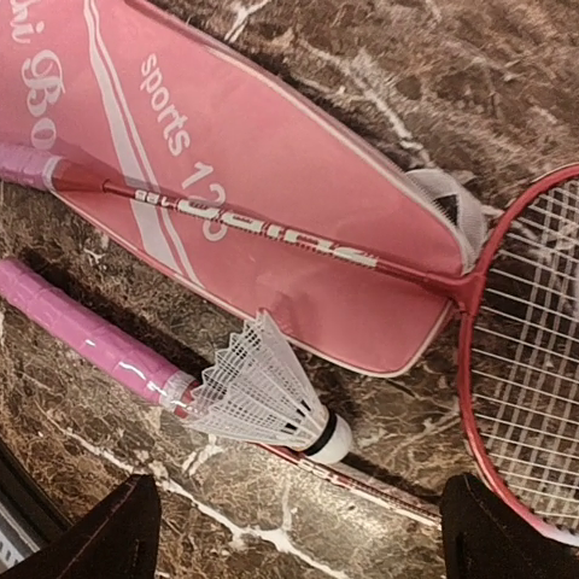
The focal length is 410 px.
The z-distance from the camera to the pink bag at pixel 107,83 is 23 cm.
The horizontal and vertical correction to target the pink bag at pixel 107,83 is 13 cm left and 11 cm up.
